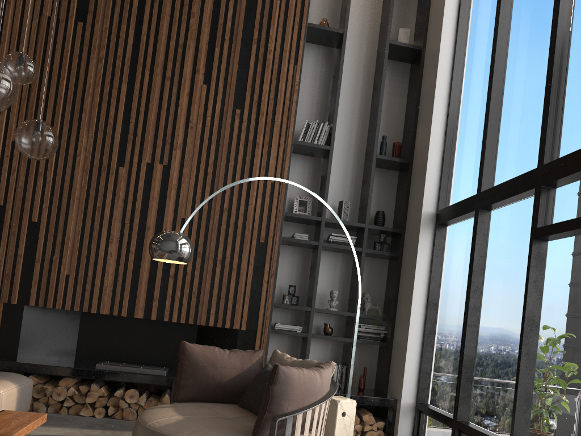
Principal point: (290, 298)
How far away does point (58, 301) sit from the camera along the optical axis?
4.96 meters

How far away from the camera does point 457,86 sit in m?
5.38

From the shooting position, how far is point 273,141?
535 centimetres

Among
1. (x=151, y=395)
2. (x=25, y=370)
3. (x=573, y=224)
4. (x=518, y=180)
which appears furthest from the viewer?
(x=151, y=395)

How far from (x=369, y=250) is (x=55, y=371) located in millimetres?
3526

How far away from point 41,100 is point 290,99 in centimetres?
255

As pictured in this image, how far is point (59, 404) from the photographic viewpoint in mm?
4846

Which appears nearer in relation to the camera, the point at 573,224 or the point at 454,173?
the point at 573,224

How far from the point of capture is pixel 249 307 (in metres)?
5.29

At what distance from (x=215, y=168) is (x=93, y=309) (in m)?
1.93

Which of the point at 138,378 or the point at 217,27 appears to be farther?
the point at 217,27

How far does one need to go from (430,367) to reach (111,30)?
190 inches

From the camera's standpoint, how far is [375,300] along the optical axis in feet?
19.7

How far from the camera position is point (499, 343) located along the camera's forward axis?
161 inches

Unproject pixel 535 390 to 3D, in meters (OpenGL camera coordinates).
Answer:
(2.72, -1.02, -5.52)

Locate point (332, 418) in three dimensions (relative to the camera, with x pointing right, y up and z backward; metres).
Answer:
(0.37, -1.06, -4.43)

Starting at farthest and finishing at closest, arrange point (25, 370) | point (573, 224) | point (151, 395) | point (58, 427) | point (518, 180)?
1. point (151, 395)
2. point (25, 370)
3. point (58, 427)
4. point (518, 180)
5. point (573, 224)

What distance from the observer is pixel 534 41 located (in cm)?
411

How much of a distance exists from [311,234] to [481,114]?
2.19 metres

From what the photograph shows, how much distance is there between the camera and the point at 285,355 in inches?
170

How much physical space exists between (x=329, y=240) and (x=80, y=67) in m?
3.16

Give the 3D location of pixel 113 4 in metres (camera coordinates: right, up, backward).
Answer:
(-1.83, 3.04, -5.13)

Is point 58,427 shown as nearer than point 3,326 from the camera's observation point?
Yes
